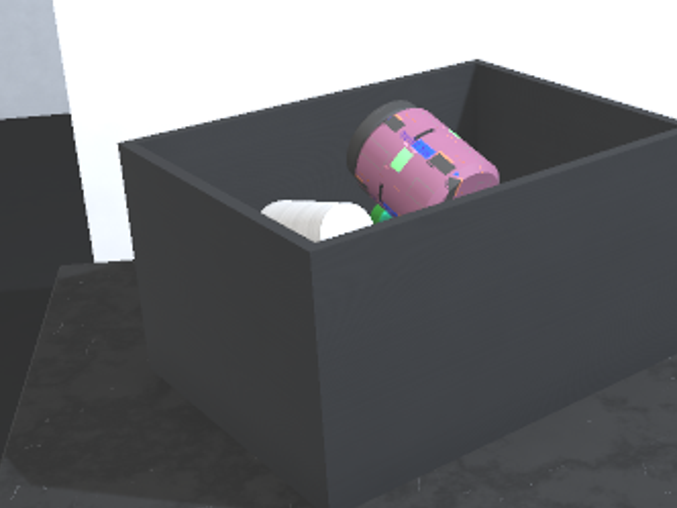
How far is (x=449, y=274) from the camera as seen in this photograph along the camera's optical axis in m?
0.881

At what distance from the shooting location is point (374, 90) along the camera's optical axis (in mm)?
1152

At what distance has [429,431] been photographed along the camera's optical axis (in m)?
0.922

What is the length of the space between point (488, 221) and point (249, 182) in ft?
0.966

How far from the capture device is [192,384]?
1.044 metres

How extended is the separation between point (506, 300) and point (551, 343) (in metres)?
0.075

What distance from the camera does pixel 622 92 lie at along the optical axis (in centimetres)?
164.1

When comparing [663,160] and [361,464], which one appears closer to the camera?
[361,464]

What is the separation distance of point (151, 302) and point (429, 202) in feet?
0.941

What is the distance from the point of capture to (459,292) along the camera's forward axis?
893 mm

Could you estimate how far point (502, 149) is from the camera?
121.6cm

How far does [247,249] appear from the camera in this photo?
87.9 centimetres

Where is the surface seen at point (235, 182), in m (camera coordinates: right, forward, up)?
(-0.093, 1.096, 0.065)

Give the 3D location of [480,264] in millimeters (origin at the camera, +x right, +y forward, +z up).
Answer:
(108, 896, -8)

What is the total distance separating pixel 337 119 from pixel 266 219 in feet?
0.994
